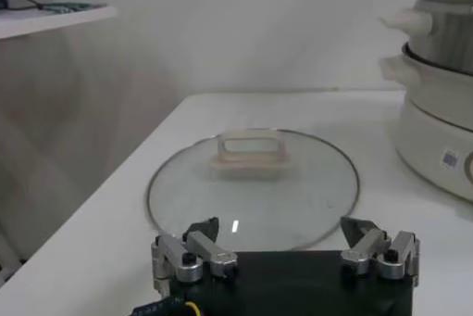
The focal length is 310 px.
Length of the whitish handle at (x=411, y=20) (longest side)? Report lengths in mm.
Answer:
54
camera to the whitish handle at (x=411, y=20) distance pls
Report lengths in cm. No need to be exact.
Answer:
34
